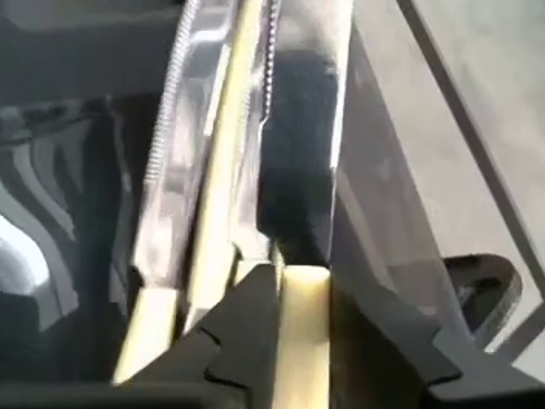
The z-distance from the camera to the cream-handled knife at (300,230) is 0.10m.
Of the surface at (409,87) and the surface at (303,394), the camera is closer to the surface at (303,394).
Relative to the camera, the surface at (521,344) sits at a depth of 1.63m.
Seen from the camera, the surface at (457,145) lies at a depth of 1.71m.
